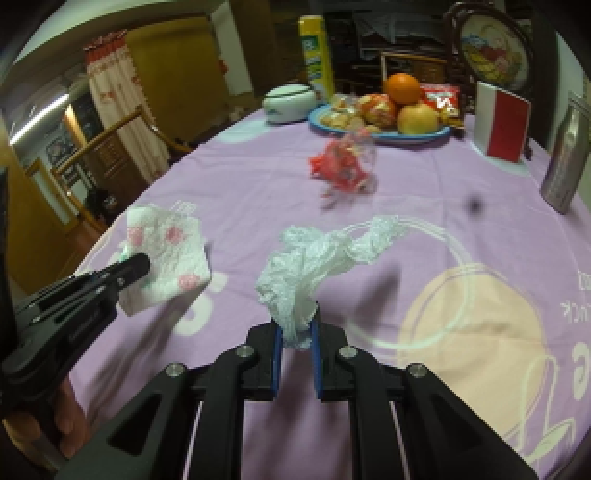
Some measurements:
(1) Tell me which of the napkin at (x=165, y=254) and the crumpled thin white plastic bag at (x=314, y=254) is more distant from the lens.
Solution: The napkin.
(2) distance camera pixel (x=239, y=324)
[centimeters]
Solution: 17.7 centimeters.
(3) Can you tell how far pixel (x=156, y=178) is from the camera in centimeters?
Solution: 154.4 centimeters.
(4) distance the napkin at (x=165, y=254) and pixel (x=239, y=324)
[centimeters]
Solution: 9.1 centimeters.
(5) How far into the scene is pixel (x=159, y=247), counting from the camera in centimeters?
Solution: 17.7 centimeters.
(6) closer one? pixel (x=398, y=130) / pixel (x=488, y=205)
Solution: Pixel (x=488, y=205).
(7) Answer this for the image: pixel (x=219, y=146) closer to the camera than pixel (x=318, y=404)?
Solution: No.
